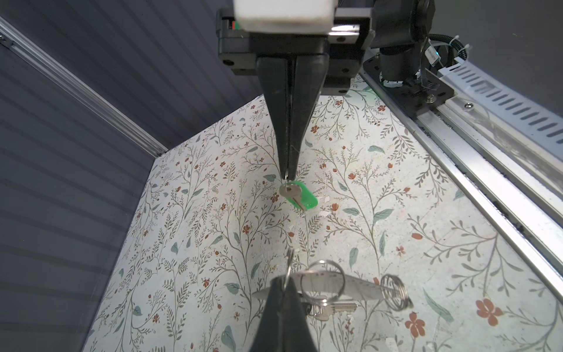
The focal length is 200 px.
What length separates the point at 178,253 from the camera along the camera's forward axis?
1.350ft

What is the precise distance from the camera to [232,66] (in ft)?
0.46

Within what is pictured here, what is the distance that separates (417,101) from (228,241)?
398mm

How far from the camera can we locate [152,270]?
0.42m

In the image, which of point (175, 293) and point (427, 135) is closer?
point (427, 135)

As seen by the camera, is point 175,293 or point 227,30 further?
point 175,293

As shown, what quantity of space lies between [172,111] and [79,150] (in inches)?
10.71

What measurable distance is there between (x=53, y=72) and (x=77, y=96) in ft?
0.22

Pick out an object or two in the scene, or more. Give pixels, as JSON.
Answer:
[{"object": "silver key", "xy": [287, 190]}, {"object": "green tag", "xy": [304, 199]}]

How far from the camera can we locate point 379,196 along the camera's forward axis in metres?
0.28

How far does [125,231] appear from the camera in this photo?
0.58 m

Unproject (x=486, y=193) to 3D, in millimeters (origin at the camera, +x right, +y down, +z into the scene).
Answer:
(244, 19, 235)

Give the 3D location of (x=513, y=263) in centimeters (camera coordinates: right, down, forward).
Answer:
(22.6, 7.9, 19.2)

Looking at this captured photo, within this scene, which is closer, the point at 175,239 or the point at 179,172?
the point at 175,239

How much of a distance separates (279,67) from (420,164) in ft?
0.85

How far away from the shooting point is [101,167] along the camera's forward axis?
23.14 inches

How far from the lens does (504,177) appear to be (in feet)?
0.76

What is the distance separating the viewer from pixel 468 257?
20.9cm
